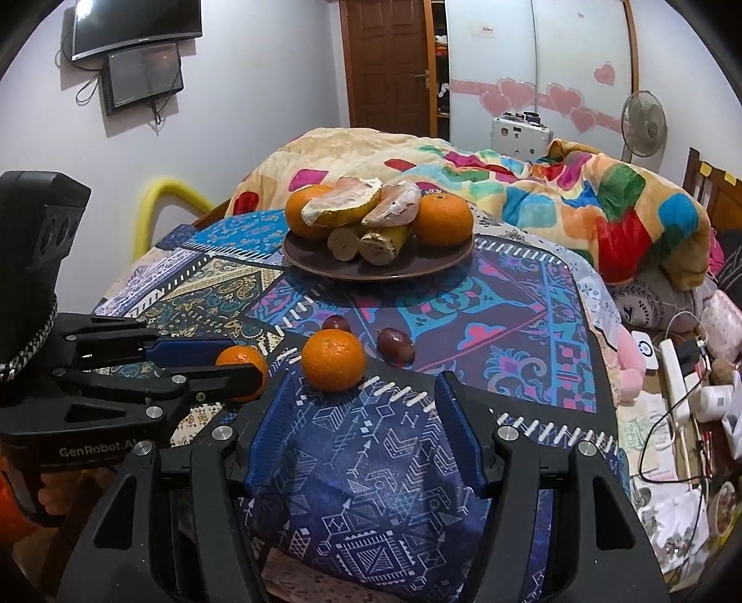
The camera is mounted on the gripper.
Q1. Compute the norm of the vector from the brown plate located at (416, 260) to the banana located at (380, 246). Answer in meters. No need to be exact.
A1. 0.05 meters.

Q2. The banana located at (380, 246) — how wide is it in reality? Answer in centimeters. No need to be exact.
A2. 4 centimeters.

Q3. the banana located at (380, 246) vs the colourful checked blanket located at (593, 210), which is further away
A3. The colourful checked blanket.

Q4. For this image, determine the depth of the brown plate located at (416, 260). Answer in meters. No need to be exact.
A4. 0.26 meters.

